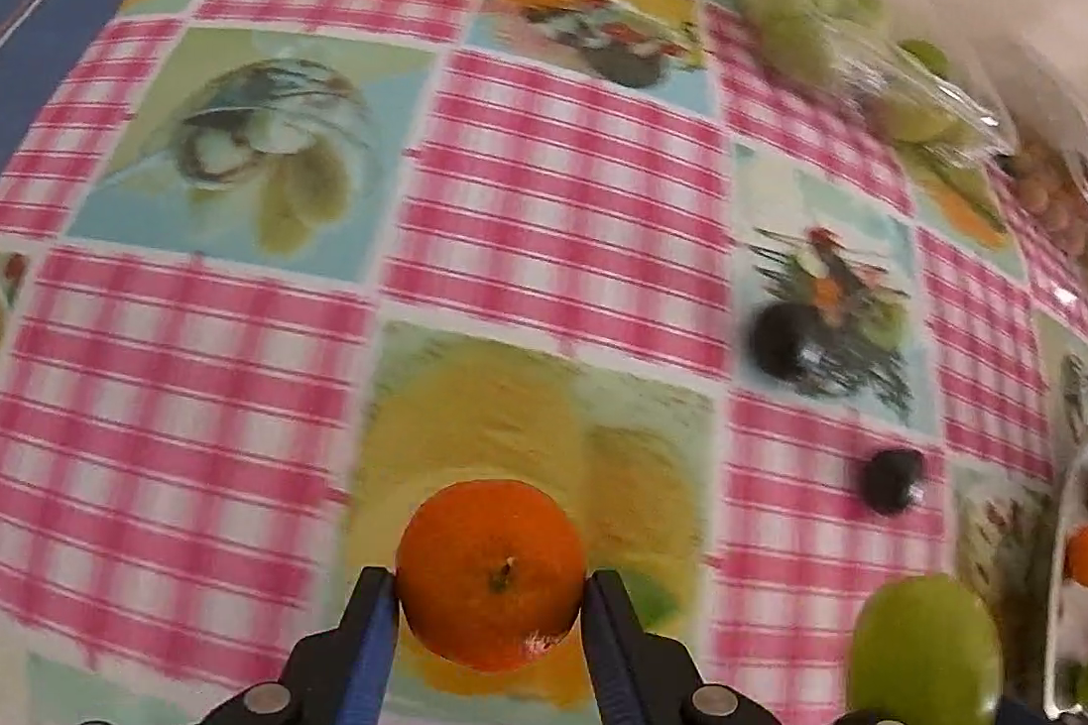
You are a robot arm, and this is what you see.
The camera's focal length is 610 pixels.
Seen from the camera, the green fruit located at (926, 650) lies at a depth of 89 millimeters.
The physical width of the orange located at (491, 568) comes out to 37 millimeters.
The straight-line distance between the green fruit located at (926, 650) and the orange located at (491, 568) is 89 millimeters.
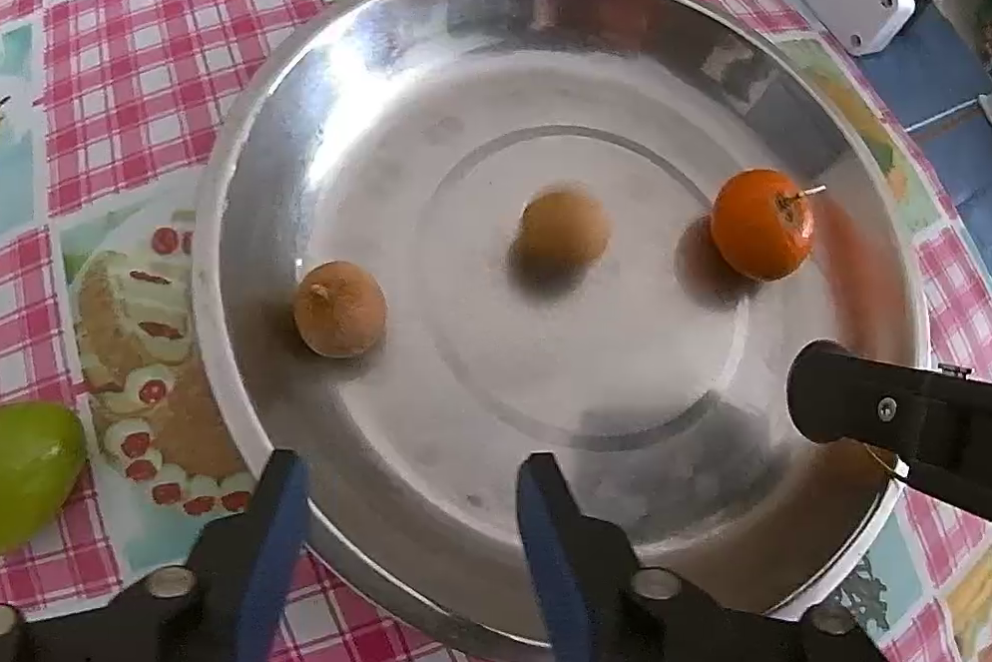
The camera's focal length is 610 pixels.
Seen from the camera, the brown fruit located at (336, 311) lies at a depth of 158 millimeters.
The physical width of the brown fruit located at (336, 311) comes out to 25 millimeters.
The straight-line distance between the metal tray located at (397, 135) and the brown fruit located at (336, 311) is 76 millimeters.
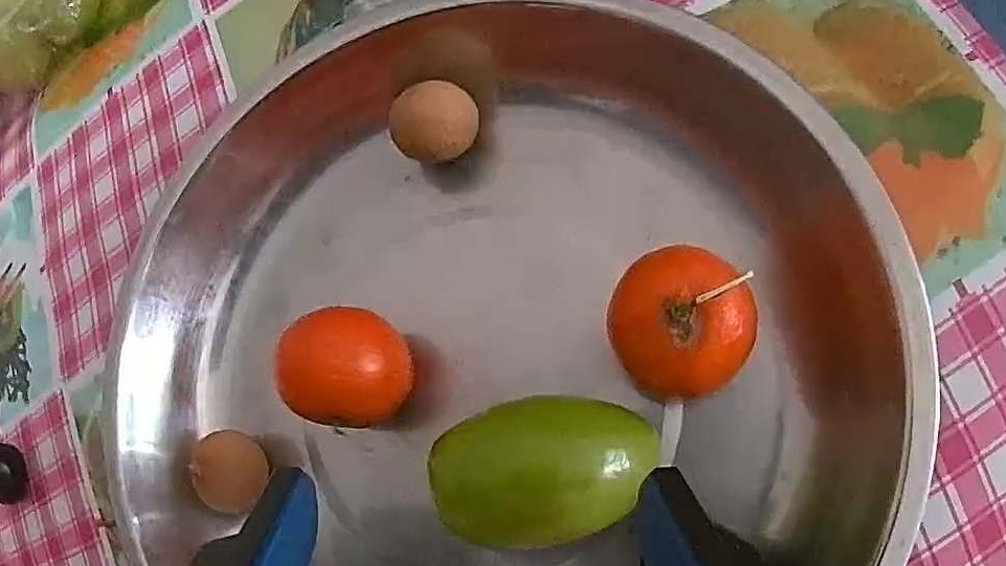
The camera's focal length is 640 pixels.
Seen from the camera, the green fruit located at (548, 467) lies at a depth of 130 millimeters.
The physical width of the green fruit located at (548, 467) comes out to 34 millimeters.
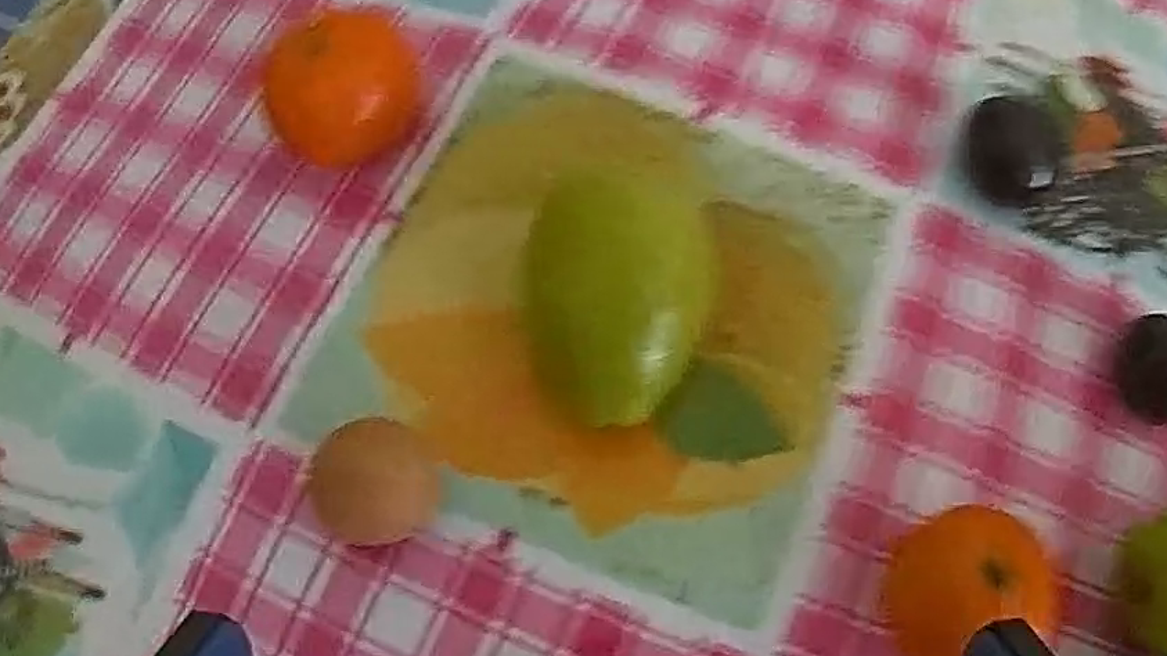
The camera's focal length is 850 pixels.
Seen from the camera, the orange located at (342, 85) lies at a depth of 183 millimeters.
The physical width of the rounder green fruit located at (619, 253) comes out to 38 millimeters.
